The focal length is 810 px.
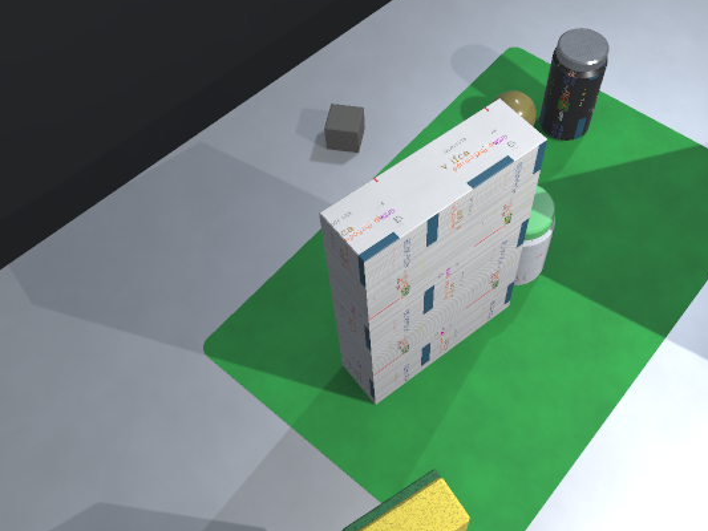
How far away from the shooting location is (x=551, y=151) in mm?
974

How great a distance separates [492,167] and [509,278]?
21.2 cm

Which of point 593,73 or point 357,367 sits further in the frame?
point 593,73

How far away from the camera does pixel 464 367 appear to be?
83.6 centimetres

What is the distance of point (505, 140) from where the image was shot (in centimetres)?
63.3

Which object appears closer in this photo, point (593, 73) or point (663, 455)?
point (663, 455)

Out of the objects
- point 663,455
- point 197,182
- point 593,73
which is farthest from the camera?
point 197,182

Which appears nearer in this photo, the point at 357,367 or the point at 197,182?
the point at 357,367

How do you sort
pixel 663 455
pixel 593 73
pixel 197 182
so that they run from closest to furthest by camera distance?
1. pixel 663 455
2. pixel 593 73
3. pixel 197 182

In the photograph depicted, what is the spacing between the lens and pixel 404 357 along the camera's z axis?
77.6cm

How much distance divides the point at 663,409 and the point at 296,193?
469 mm

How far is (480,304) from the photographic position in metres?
0.807

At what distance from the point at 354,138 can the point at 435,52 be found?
0.199m

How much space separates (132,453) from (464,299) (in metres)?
0.361

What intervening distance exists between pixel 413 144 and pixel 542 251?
0.242 metres

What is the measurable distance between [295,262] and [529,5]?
0.507 m

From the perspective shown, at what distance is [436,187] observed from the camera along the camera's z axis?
0.613 metres

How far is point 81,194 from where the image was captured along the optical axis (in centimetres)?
120.9

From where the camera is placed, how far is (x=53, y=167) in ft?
3.733

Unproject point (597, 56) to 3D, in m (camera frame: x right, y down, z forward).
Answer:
(0.264, -0.227, 0.873)

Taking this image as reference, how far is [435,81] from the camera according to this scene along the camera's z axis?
1044 millimetres

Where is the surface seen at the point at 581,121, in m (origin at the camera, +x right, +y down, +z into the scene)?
(0.267, -0.170, 0.948)

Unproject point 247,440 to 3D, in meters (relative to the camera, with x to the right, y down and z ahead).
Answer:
(-0.105, 0.173, 0.809)
